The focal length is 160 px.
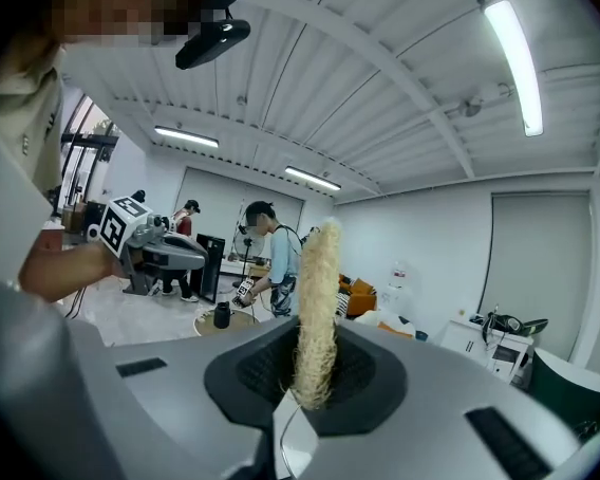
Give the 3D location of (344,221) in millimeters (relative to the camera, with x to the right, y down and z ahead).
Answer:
(1326, -552, 4573)

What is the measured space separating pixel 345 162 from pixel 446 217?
2.033 m

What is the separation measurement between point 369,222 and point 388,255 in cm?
103.7

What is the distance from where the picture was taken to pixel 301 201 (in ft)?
16.279

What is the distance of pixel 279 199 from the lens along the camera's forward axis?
15.690 ft

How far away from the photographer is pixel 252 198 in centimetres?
450.5

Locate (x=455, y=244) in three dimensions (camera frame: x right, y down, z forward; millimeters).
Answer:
(2383, 74, 1803)

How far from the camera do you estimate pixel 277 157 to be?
127.68 inches

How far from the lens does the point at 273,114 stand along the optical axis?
1.901 metres

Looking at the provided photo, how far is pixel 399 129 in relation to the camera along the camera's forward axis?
5.069ft

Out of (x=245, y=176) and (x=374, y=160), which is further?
(x=245, y=176)

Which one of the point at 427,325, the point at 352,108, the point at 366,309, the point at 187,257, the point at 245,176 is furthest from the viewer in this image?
the point at 245,176

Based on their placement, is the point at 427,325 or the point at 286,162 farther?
the point at 286,162

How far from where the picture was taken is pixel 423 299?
2092 mm

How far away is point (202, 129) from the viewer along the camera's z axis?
7.987 feet

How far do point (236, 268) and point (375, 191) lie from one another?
4.015 metres

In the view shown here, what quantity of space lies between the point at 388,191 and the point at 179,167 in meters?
5.214

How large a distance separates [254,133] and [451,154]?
9.825 feet

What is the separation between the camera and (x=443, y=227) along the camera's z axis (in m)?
2.037

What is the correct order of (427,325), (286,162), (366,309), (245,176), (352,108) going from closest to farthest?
(352,108), (427,325), (366,309), (286,162), (245,176)

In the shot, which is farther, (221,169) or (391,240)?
(221,169)

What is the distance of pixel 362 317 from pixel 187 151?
5569 millimetres

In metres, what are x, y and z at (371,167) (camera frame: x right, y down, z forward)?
(1.322, -1.371, 2.662)
